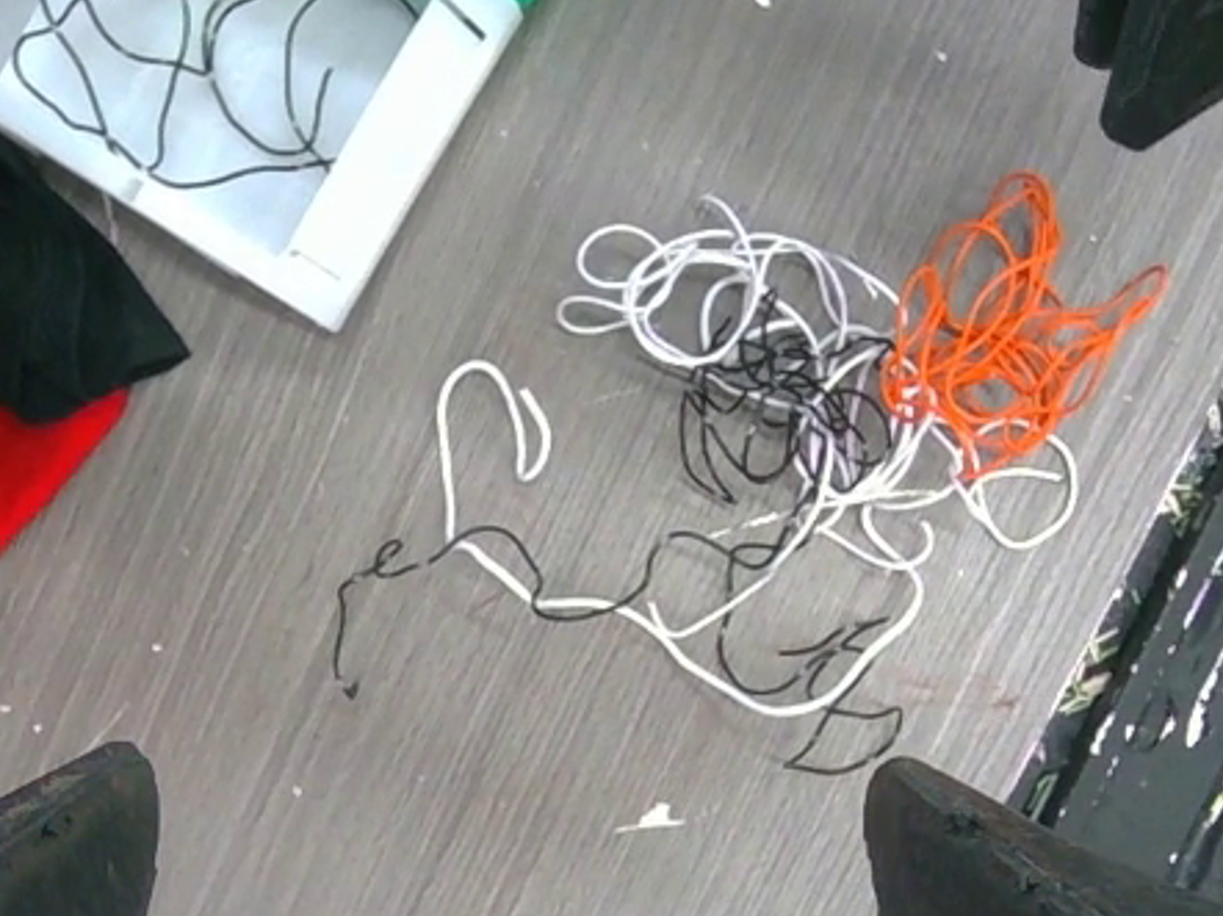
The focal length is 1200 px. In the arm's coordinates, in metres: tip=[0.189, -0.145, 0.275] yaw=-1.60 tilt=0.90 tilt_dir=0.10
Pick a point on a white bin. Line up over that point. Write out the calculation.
White bin: pixel (341, 78)
Spot straight below the gripper: (640, 688)
Offset right in the image ~ -0.102 m
Offset up in the image ~ 0.212 m
Image right, in the arm's axes = (cos(yaw), sin(yaw)) = (cos(-1.60), sin(-1.60)) = (-0.029, -1.000)
Image up, in the arm's axes = (-sin(yaw), cos(yaw)) = (1.000, -0.029)
Move = offset right * image right + offset up * image up = -0.102 * (-0.029, -1.000) + 0.212 * (1.000, -0.029) = (0.215, 0.096) m
New position = tip + move = (0.189, -0.145) + (0.215, 0.096) = (0.404, -0.049) m
Distance to move = sqrt(0.215**2 + 0.096**2) = 0.235 m
Already lined up (within 0.02 m)? 0.235 >= 0.02, so no
